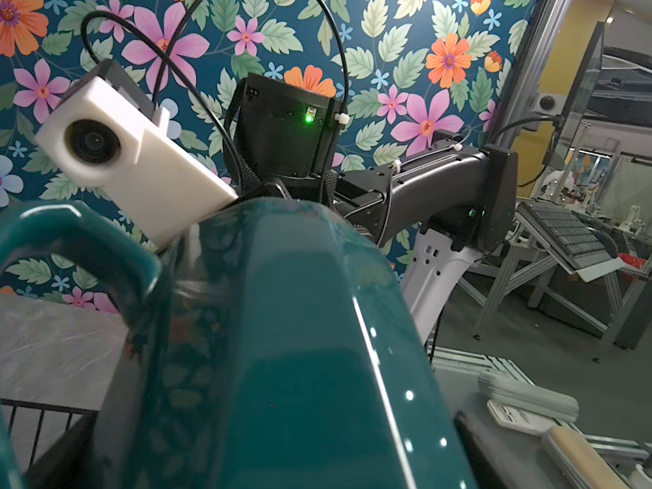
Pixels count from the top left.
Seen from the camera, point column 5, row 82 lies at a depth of 22.6 in.
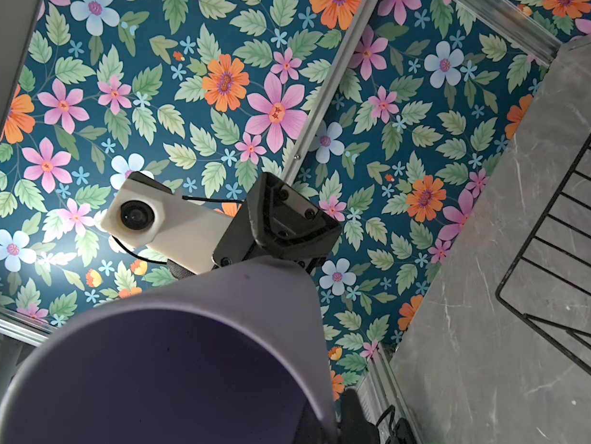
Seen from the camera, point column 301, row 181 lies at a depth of 28.9 in.
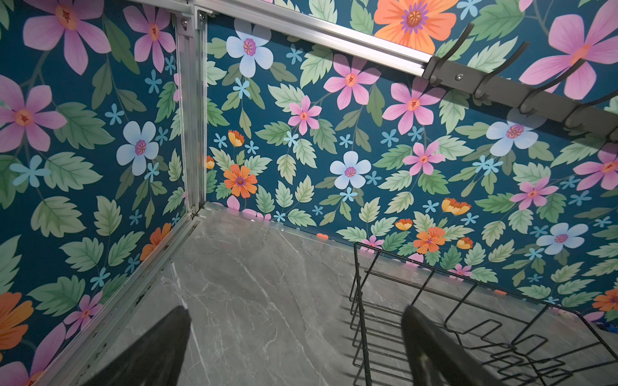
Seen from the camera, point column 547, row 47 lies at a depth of 12.8 in.
